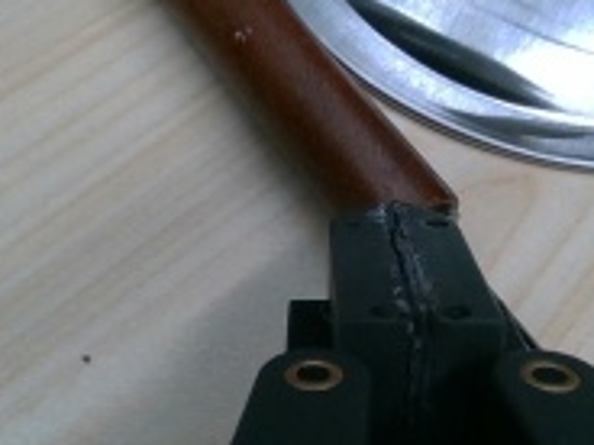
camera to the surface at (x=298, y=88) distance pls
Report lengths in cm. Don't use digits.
Eleven centimetres
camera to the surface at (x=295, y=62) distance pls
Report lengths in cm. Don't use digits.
Eleven centimetres
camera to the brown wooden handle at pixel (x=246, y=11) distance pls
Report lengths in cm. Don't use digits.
Eleven centimetres
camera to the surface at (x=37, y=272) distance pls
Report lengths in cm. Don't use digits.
Twelve centimetres
